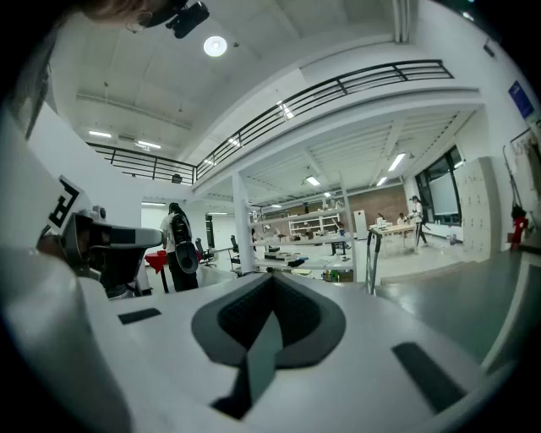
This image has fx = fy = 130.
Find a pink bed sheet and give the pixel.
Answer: This photo doesn't show any pink bed sheet.
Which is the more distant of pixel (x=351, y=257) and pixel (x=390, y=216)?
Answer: Pixel (x=390, y=216) is farther.
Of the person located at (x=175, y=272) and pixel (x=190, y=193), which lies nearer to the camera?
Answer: The person located at (x=175, y=272) sits closer.
